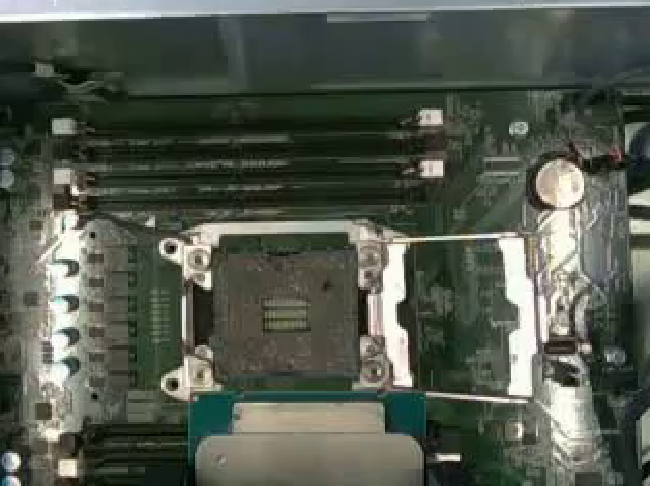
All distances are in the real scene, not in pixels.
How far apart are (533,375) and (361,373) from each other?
0.070 meters

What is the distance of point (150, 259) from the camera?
33.7 cm

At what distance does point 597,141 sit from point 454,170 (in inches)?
2.39

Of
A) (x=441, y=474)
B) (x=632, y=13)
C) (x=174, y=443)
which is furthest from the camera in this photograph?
(x=174, y=443)

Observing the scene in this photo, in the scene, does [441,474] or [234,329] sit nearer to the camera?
[441,474]

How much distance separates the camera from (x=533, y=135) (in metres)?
0.347

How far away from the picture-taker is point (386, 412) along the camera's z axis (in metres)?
0.167

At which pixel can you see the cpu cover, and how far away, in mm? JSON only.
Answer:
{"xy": [493, 319], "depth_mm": 346}

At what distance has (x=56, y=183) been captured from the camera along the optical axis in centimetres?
31.7

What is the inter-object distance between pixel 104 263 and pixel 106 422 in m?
0.065

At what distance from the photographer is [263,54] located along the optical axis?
27.8 cm

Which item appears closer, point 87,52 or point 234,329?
point 87,52

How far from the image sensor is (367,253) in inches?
13.25

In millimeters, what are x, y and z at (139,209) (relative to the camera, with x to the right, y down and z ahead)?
(-77, -14, 336)

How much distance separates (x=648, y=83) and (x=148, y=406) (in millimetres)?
246

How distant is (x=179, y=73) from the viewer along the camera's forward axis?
0.316 meters

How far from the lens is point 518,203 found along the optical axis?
0.347m

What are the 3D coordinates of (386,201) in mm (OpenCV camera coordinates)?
(25, -17, 342)
